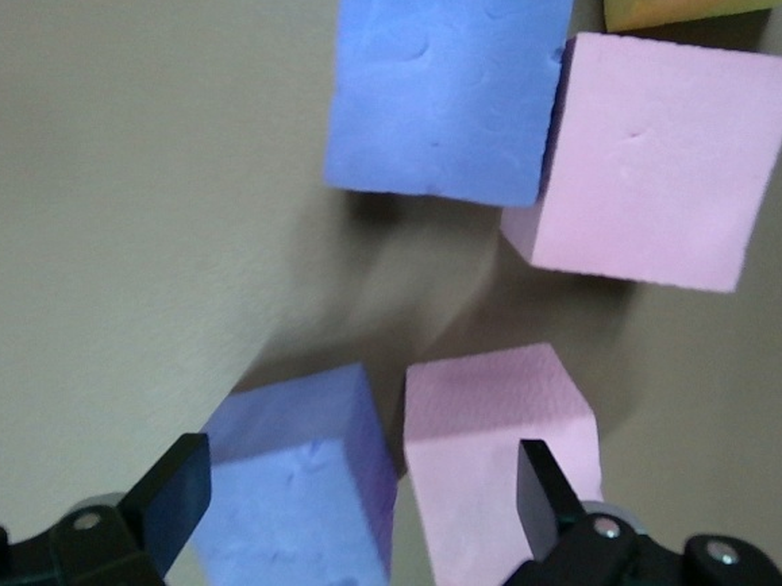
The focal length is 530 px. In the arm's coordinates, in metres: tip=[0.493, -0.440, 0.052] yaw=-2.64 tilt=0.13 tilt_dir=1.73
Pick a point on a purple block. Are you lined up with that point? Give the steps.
Purple block: pixel (300, 492)
Where the gripper would land: (369, 437)
Offset right in the image ≈ -0.020 m
Offset up in the image ≈ -0.008 m
Image right, in the arm's axes = (cos(yaw), sin(yaw)) = (cos(-2.64), sin(-2.64)) = (-0.877, -0.481)
Image up, in the arm's axes = (-sin(yaw), cos(yaw)) = (0.481, -0.877)
Move = offset right * image right + offset up * image up = -0.020 * (-0.877, -0.481) + (-0.008) * (0.481, -0.877) = (0.014, 0.017) m
Target = tip + move = (0.493, -0.440) + (0.014, 0.017) = (0.507, -0.423) m
Distance to move = sqrt(0.014^2 + 0.017^2) = 0.022 m
Lined up (within 0.02 m)? 0.022 >= 0.02, so no
